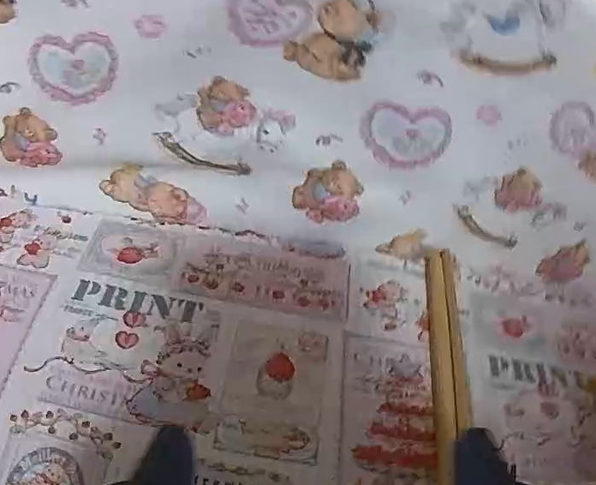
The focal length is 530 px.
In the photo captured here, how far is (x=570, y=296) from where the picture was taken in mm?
255

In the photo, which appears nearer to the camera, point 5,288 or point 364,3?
point 364,3

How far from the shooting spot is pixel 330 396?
187 millimetres

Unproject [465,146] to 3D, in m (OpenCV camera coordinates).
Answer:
(0.068, -0.041, 0.207)

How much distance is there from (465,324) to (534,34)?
12.8cm

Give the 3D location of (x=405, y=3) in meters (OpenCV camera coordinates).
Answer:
(0.036, -0.083, 0.166)

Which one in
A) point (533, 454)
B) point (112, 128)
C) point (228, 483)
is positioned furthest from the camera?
point (112, 128)

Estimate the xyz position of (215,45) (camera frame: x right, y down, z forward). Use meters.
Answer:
(-0.030, -0.071, 0.179)

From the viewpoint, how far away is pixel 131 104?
19.4 centimetres

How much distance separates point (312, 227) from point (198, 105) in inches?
3.09

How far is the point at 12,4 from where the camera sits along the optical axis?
16.0 centimetres

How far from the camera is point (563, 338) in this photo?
0.754ft

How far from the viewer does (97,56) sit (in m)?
0.178

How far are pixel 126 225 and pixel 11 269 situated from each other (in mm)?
57

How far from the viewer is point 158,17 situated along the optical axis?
169 millimetres

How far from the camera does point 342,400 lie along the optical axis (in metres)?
0.186

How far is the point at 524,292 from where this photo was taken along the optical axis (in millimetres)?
249

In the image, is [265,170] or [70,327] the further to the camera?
[265,170]

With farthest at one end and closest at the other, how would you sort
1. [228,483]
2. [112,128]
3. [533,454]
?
[112,128], [533,454], [228,483]

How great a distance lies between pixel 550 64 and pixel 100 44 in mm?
167

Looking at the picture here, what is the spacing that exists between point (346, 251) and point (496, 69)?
108 mm

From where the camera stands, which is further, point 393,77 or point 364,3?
point 393,77

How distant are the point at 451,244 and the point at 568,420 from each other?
99 mm
